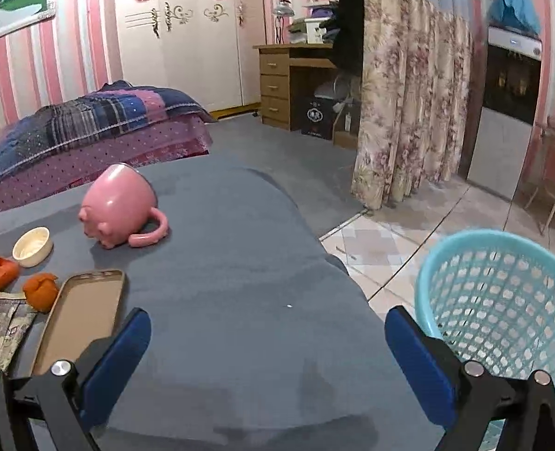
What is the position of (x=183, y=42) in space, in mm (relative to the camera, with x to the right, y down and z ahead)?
(-850, -1691, 2154)

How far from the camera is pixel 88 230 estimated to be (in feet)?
0.86

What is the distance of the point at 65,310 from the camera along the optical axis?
201mm

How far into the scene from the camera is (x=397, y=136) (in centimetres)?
104.9

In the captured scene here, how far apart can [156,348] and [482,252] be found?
1.176 feet

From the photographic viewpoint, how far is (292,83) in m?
2.07

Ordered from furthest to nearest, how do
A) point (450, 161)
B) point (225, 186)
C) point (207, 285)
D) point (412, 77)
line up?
point (450, 161) > point (412, 77) > point (225, 186) > point (207, 285)

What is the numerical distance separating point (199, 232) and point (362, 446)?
0.25 meters

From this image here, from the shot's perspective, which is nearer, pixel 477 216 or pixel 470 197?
pixel 477 216

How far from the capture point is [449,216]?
1207 millimetres

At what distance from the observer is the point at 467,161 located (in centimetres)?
152.4

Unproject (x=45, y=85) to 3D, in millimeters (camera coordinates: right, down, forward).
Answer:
(-2276, -1395, 1865)

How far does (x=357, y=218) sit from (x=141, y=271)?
1074mm

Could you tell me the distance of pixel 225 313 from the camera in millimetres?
212

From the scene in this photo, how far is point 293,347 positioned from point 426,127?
49.12 inches

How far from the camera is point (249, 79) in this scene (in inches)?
108.72

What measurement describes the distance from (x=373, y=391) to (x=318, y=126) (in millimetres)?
2149

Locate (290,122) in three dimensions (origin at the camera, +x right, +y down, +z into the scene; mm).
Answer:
(108, -849, 2257)

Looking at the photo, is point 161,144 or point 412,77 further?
point 161,144

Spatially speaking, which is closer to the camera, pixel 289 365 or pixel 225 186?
pixel 289 365

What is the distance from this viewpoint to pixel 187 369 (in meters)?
0.17

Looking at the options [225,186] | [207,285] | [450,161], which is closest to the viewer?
[207,285]

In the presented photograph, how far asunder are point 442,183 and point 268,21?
2.46 metres
